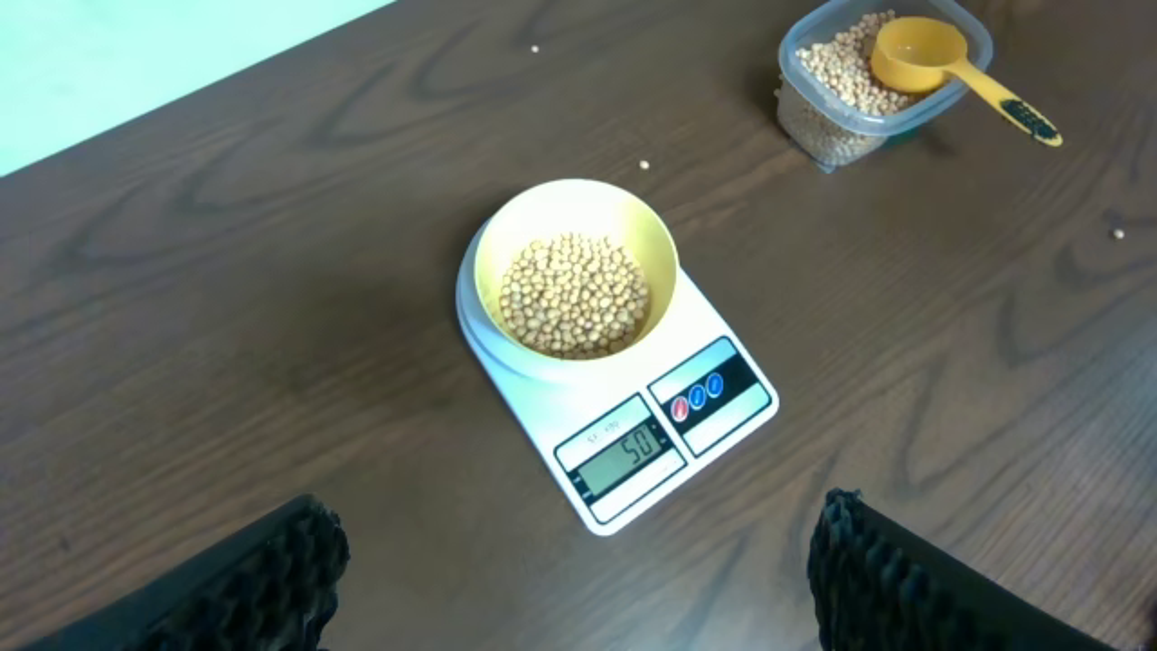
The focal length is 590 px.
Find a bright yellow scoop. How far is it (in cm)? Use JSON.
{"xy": [922, 46], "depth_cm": 45.4}
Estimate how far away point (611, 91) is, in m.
0.508
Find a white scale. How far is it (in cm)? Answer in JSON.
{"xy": [633, 431], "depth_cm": 37.6}
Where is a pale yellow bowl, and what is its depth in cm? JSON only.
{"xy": [584, 207], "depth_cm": 38.0}
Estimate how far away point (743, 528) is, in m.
0.373
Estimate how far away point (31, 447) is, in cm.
37.0
